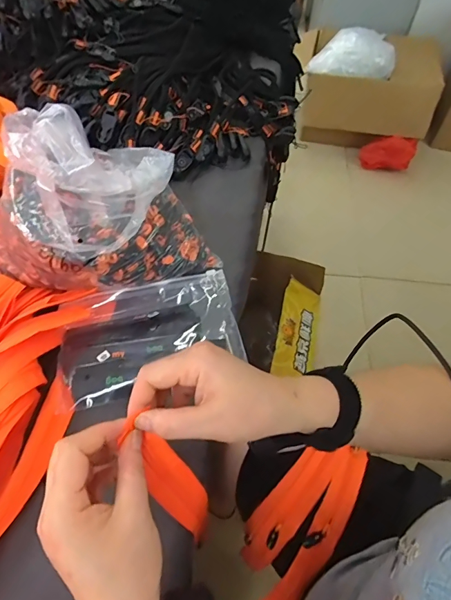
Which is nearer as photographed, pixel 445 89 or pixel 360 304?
pixel 360 304

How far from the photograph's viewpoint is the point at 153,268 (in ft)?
1.445

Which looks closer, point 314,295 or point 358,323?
point 314,295

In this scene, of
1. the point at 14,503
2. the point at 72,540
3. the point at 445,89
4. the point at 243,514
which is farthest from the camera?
the point at 445,89

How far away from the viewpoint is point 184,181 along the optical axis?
58.9cm

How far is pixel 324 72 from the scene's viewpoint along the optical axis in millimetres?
1749

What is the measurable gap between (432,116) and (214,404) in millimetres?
2043

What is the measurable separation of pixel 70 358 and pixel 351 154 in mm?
1815

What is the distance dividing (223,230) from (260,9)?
2.090ft

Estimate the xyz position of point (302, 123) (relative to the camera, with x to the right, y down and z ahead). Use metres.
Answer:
(0.372, -0.854, 1.908)

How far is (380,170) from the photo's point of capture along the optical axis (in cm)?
182.7

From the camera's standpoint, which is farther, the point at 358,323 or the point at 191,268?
the point at 358,323

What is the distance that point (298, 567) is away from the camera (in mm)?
505

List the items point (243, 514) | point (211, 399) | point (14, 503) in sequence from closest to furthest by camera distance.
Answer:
point (211, 399)
point (14, 503)
point (243, 514)

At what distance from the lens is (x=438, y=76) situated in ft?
5.374

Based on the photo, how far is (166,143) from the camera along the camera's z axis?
23.54 inches

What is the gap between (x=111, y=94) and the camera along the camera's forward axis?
571 mm

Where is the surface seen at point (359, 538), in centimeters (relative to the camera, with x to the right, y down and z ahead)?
(16.4, 29.3, 50.5)

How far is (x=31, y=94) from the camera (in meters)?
0.594

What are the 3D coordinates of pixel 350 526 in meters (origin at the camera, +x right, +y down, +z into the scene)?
(0.154, 0.279, 0.508)

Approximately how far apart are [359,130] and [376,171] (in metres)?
0.267

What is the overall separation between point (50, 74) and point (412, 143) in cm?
155.5

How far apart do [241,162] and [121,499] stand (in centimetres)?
50.9
